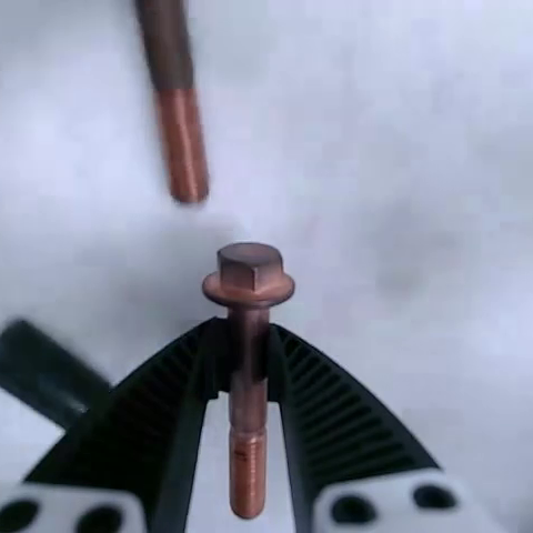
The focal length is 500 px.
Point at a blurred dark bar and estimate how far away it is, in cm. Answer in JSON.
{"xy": [37, 371], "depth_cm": 13.4}
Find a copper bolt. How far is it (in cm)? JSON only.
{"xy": [249, 283], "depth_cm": 11.6}
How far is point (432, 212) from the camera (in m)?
0.13
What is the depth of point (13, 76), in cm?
11.4
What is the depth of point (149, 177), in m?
0.12
